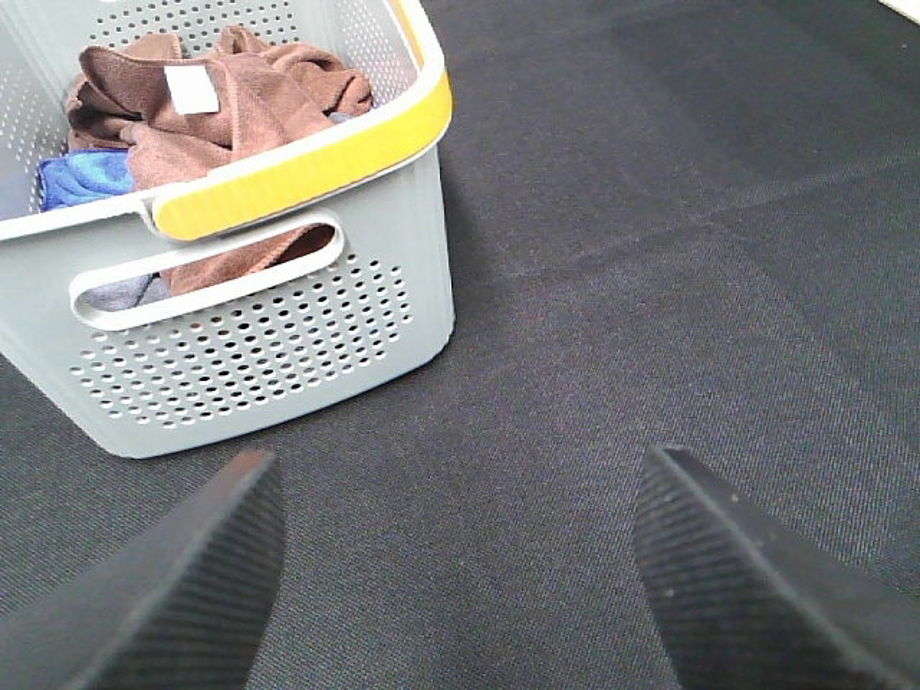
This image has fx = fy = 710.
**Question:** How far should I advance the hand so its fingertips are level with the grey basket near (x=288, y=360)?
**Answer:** Around 249 mm forward.

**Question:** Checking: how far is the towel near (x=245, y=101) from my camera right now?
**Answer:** Around 463 mm.

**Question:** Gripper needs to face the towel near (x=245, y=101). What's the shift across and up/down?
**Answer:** Jog 132 mm to the left and 37 mm up.

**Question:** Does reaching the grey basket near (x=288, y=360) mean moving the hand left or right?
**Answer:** Confirmed: left.

